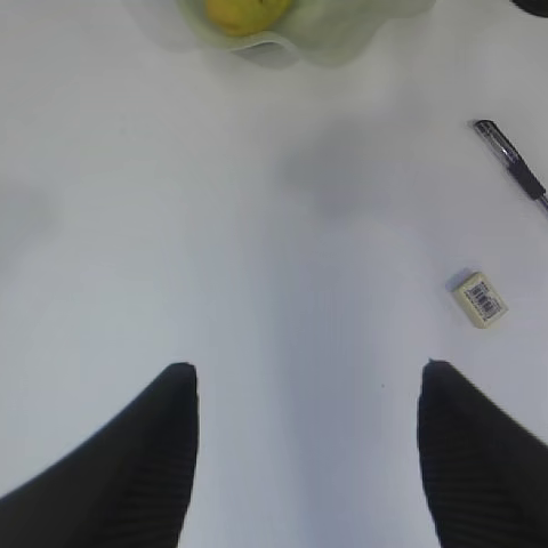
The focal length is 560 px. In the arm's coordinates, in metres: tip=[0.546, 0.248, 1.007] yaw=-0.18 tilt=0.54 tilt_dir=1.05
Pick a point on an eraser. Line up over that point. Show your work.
Eraser: at (481, 299)
Where the gripper would land: (231, 355)
Gap right in the picture: about 0.162 m
Gap up in the picture: about 0.038 m
Picture right, in the arm's axes = (cos(yaw), sin(yaw)) = (cos(-0.18), sin(-0.18)) = (0.984, -0.179)
Picture up, in the arm's axes = (-sin(yaw), cos(yaw)) = (0.179, 0.984)
Move = gap right * picture right + gap up * picture up = 0.162 * (0.984, -0.179) + 0.038 * (0.179, 0.984) = (0.166, 0.008) m
Goal = tip + move = (0.546, 0.248) + (0.166, 0.008) = (0.712, 0.256) m
Length of the move = sqrt(0.166^2 + 0.008^2) = 0.166 m
Lined up already (within 0.02 m)? 0.166 >= 0.02, so no
